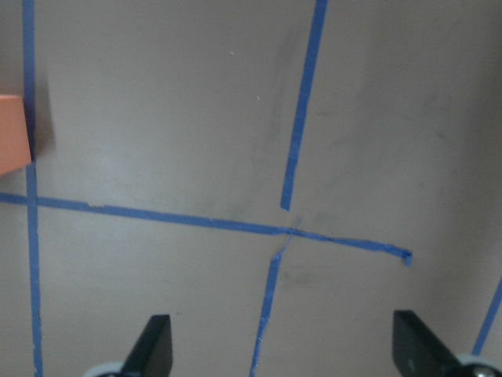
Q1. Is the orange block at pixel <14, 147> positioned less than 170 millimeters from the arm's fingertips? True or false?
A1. false

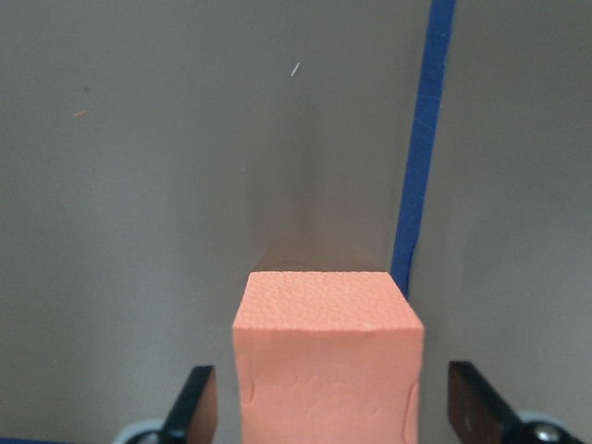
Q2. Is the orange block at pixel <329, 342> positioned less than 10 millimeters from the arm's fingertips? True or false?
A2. false

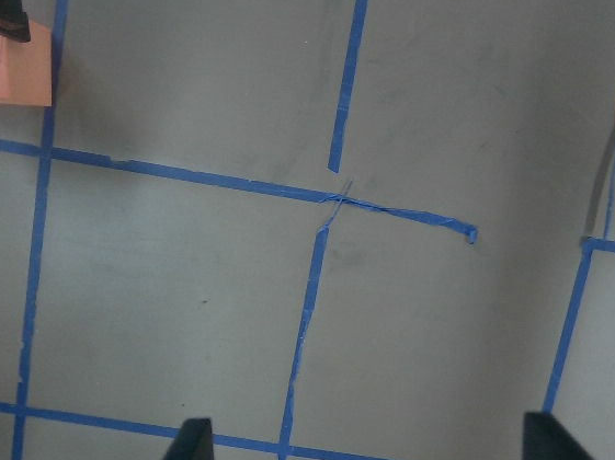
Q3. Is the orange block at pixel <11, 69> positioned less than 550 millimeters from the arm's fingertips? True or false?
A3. true

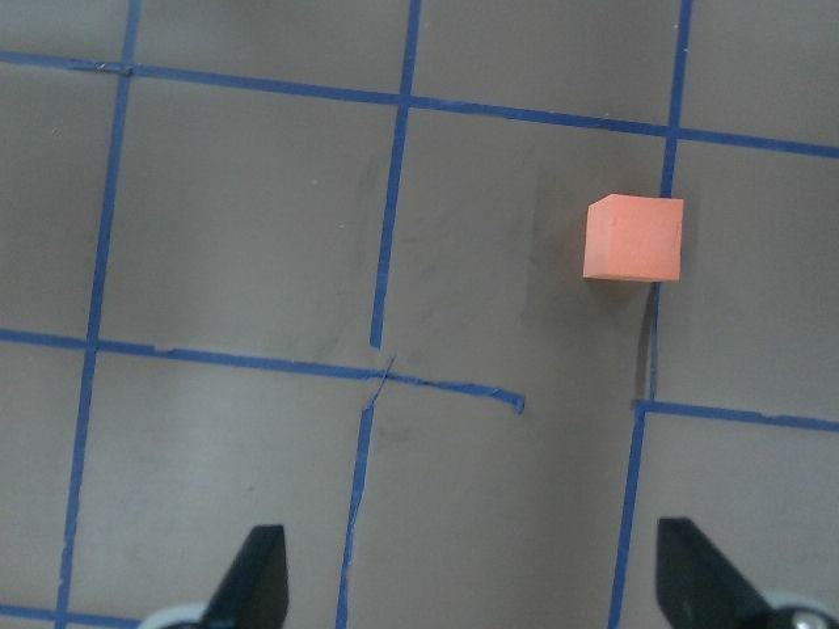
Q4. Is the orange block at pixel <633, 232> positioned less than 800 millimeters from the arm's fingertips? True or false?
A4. true

